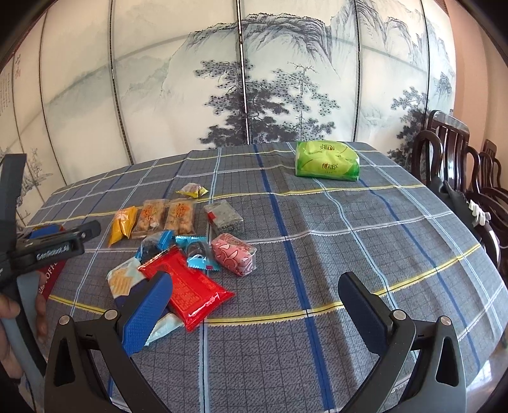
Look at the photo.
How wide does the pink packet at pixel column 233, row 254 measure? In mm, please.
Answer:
Maybe 36 mm.
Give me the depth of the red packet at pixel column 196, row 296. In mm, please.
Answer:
Somewhere near 180 mm.
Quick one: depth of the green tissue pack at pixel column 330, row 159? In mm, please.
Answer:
The depth is 361 mm.
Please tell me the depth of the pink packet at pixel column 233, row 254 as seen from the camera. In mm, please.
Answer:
It's roughly 205 mm from the lens.
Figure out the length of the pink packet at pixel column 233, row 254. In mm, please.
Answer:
Looks like 57 mm.
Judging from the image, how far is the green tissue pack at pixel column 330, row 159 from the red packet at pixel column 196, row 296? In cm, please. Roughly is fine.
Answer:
Somewhere around 34 cm.
